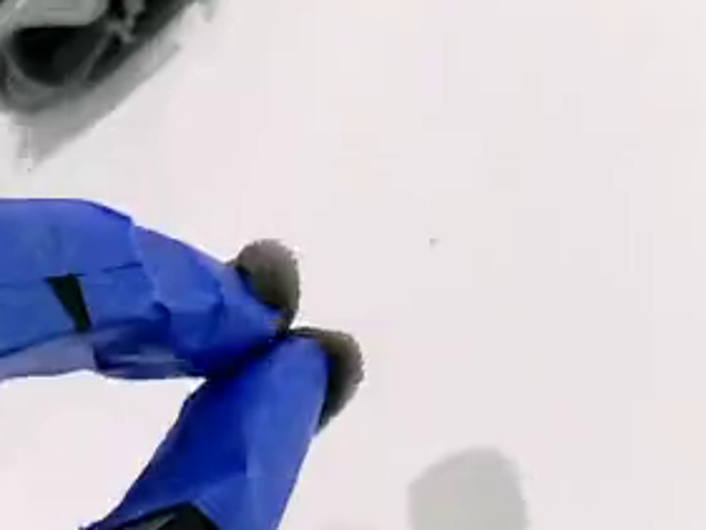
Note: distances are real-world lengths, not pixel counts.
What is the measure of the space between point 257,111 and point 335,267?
0.063m

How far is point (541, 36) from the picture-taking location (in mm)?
199

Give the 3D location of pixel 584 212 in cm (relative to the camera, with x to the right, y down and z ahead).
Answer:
(3.6, -0.8, 17.6)

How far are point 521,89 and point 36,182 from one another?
0.679ft

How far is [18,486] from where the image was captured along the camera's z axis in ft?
0.895

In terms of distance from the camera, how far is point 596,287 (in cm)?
16.8

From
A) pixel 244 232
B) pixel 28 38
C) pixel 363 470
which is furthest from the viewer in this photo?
pixel 28 38

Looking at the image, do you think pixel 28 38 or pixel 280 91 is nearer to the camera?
pixel 280 91

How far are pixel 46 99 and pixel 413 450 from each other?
0.757 ft

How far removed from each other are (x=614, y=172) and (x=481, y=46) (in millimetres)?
49

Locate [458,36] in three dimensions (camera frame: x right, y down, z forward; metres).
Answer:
(0.020, -0.044, 0.218)

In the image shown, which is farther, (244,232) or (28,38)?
(28,38)

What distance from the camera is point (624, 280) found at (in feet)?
0.541

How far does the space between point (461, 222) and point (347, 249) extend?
0.030m

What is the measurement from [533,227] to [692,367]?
42 mm

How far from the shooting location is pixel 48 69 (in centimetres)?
35.5

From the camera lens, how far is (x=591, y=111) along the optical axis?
0.600ft

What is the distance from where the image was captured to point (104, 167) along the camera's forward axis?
1.067 ft

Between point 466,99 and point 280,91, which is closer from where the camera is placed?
point 466,99

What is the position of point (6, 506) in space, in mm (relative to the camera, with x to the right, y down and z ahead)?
(-82, 57, 274)

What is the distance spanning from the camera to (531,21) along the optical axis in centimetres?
20.3

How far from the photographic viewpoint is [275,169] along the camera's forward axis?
25.2 centimetres

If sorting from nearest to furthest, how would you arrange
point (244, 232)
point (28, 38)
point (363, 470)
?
point (363, 470), point (244, 232), point (28, 38)
